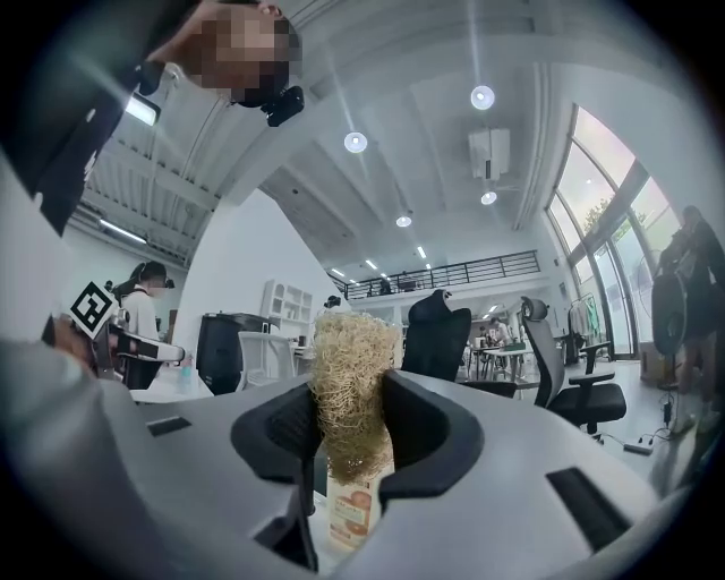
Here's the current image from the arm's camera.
pixel [399, 280] camera distance ... 640 cm.
pixel [287, 220] camera distance ... 344 cm.
the scrubber located at [354, 385] camera distance ... 9 cm.
pixel [374, 236] camera distance ... 682 cm.
pixel [478, 225] camera distance ... 517 cm.
pixel [442, 212] camera distance ... 559 cm.
Euclidean pixel [349, 224]–the scrubber located at [354, 385] ... 702 cm.
